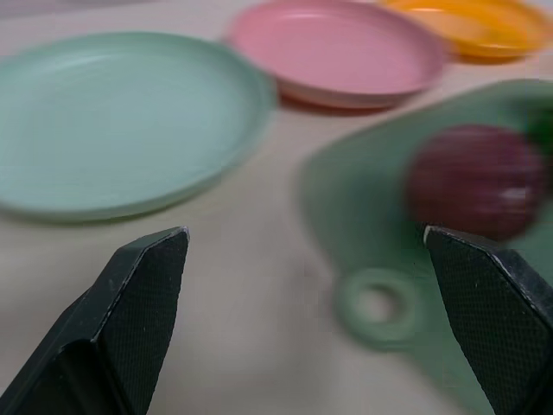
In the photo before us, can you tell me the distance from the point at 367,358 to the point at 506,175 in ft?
0.32

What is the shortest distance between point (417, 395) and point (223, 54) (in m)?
0.26

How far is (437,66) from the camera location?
30.2 cm

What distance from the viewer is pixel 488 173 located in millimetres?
144

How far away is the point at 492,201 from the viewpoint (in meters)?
0.14

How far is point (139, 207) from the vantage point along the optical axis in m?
0.18

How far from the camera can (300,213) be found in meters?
0.19

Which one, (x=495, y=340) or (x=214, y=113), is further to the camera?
(x=214, y=113)

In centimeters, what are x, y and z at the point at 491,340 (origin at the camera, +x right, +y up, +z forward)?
(4.6, -2.8, 7.1)

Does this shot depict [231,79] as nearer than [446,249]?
No

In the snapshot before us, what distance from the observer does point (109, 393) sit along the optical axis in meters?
0.06

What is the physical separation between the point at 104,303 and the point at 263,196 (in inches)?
5.55

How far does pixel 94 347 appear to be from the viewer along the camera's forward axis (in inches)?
2.21

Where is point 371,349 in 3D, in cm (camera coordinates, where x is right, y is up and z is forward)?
(4.0, -5.9, 14.3)

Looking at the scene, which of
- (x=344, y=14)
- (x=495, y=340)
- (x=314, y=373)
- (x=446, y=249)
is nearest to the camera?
(x=495, y=340)

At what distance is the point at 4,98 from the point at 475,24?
485mm

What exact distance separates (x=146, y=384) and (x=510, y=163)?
0.516 feet

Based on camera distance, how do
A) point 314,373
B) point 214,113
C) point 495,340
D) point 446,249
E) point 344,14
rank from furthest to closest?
1. point 344,14
2. point 214,113
3. point 314,373
4. point 446,249
5. point 495,340

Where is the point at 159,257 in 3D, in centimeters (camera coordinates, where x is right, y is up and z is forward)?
(-2.8, -1.2, 8.1)

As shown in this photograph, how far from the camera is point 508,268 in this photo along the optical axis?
0.07 m

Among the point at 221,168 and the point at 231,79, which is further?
the point at 231,79

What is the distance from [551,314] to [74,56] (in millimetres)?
321

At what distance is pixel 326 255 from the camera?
0.566ft
